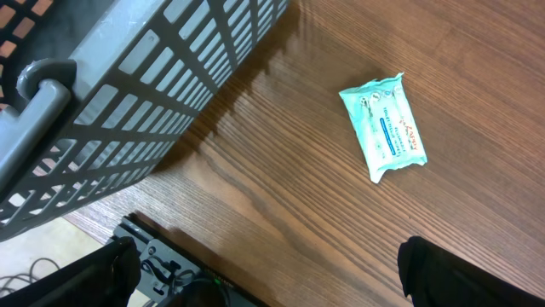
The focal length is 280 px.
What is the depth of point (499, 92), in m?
0.37
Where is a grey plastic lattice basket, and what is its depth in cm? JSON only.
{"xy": [154, 51], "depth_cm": 15.4}
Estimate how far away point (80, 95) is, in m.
0.13
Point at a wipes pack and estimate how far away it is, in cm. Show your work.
Location: (375, 101)
Opposite edges: (370, 82), (401, 167)
Size in the image = √((401 - 370)² + (167 - 82)²) = 90 px
Physical size ≈ 11.4 cm
Distance from the camera = focal length × physical size / size in the image = 280 × 11.4 / 90 = 35.5 cm
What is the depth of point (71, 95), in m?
0.12
